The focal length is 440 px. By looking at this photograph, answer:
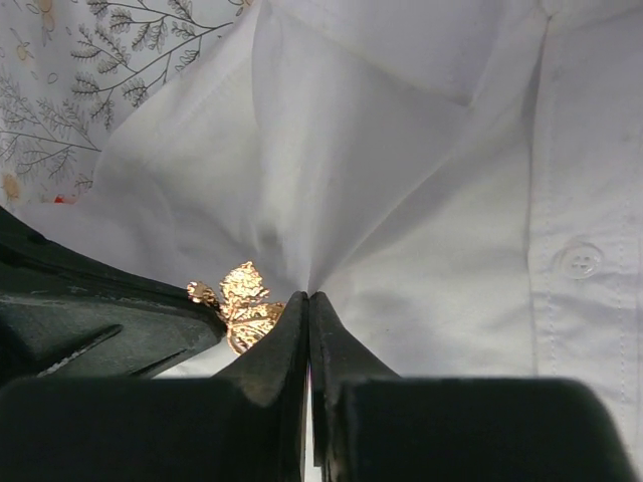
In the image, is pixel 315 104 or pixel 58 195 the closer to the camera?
pixel 315 104

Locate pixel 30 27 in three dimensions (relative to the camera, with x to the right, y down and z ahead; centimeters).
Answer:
(-16.1, -11.8, 23.6)

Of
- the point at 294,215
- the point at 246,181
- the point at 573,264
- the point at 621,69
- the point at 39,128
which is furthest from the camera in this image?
the point at 39,128

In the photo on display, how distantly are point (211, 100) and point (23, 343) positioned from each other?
0.394 ft

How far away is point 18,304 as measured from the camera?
0.151 metres

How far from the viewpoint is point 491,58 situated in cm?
12.0

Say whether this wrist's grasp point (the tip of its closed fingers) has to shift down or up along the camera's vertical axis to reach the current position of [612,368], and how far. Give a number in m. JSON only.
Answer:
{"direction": "down", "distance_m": 0.020}

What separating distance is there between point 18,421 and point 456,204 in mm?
131

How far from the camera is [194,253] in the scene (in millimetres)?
216

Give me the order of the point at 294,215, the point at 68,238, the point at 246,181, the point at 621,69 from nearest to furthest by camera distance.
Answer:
1. the point at 621,69
2. the point at 294,215
3. the point at 246,181
4. the point at 68,238

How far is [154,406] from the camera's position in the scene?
0.032 metres

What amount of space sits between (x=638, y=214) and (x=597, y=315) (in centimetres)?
3.4

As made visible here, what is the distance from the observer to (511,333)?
0.499 feet

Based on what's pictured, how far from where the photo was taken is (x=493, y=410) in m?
0.032

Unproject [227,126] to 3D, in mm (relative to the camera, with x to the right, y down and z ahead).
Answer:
(-40, -49, 184)

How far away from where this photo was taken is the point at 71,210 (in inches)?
10.15

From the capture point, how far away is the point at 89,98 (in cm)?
23.0

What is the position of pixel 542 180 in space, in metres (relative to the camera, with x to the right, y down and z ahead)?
(0.064, -0.018, 0.127)

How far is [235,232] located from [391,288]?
7.8 cm

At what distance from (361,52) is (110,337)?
13.3 centimetres

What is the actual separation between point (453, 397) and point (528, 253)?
120 millimetres

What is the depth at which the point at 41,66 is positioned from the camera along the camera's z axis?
243 mm

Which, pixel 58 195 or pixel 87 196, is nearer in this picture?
pixel 87 196

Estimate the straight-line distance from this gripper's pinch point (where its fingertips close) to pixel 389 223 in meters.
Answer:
0.038

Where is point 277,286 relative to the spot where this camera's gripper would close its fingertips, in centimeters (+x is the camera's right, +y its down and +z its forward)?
(-1.5, 0.0, 3.6)

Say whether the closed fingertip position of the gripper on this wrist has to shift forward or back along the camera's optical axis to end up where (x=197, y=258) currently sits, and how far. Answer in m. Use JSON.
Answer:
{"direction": "forward", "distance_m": 0.067}

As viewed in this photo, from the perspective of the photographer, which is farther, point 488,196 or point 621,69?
point 488,196
